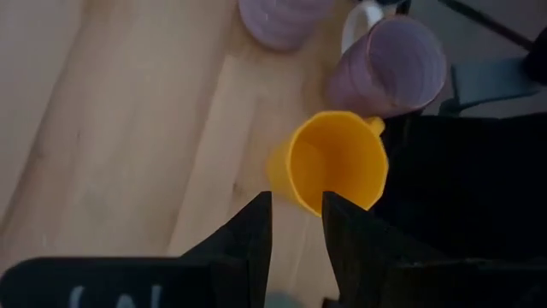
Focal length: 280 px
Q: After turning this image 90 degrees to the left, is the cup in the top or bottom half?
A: Top
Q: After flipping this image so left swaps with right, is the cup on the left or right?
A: Left
